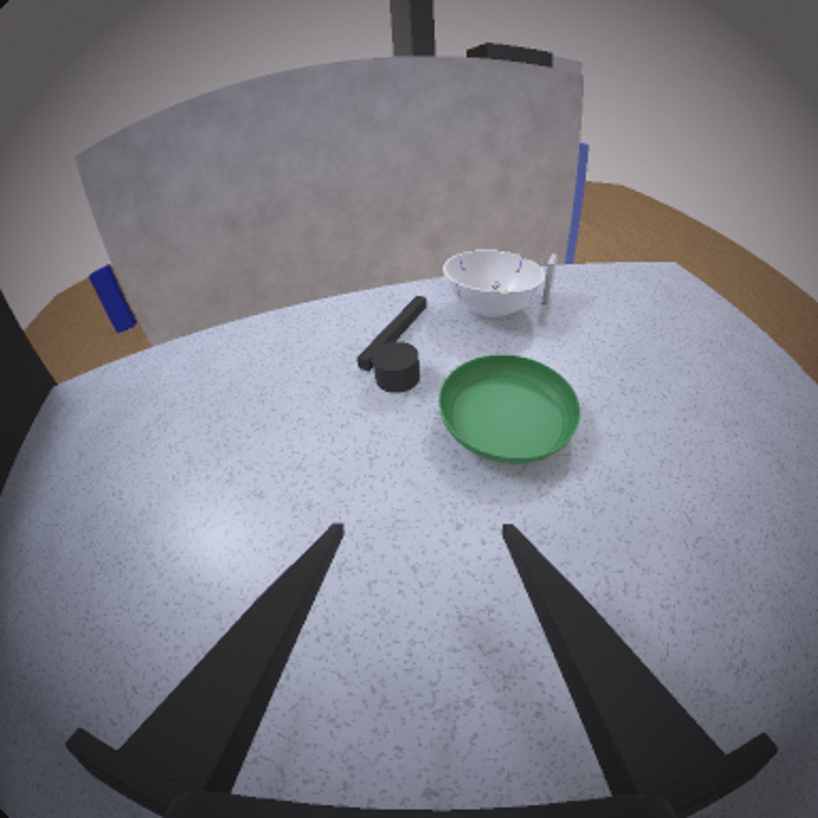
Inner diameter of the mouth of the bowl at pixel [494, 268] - 9.7 centimeters
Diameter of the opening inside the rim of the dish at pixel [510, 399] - 9.8 centimeters
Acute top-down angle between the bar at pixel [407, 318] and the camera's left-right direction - 63 deg
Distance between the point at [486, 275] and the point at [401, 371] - 18.6 centimeters
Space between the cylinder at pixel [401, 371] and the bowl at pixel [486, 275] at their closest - 7.6 centimeters
